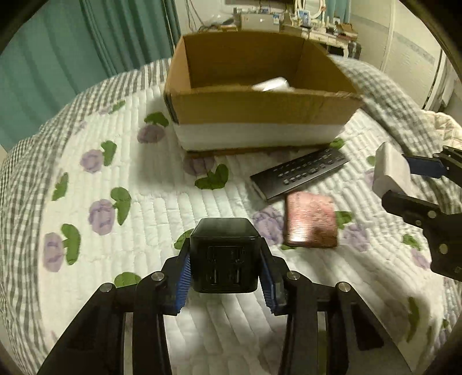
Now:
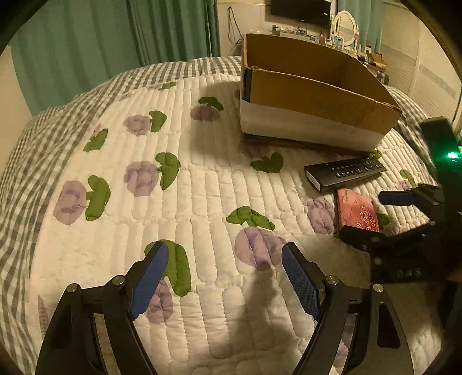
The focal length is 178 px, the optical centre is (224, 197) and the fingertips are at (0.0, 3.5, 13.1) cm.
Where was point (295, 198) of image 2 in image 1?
[241, 212]
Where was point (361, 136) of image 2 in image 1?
[313, 132]
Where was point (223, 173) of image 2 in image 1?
[169, 198]
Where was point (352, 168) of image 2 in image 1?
[305, 168]
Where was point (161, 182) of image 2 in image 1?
[118, 218]
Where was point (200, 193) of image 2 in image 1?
[150, 224]
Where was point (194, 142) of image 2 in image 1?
[140, 170]
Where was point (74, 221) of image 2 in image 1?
[59, 268]
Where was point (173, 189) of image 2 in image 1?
[128, 223]
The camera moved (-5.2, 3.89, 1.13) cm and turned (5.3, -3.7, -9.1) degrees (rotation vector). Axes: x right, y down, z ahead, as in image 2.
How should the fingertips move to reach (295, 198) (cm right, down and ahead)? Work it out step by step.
In image 1: (241, 212)
Lens distortion: too large to triangulate
Depth by eye ≈ 18.9 cm
Right of the camera ≈ 8.1 cm
Down from the camera ≈ 0.1 cm
Offset = (right, down, depth) − fingertips = (8.1, 0.1, 18.9) − (0.0, 3.5, 13.1) = (8.1, -3.4, 5.8) cm
Between the fingers? no
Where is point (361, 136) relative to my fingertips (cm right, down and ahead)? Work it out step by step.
In image 1: (313, 132)
Lens distortion: too large to triangulate
Depth by eye ≈ 17.8 cm
Right of the camera ≈ 18.6 cm
Down from the camera ≈ -8.2 cm
Offset = (right, down, depth) − fingertips = (18.6, -8.2, 17.8) − (0.0, 3.5, 13.1) = (18.6, -11.7, 4.7) cm
Between the fingers? no
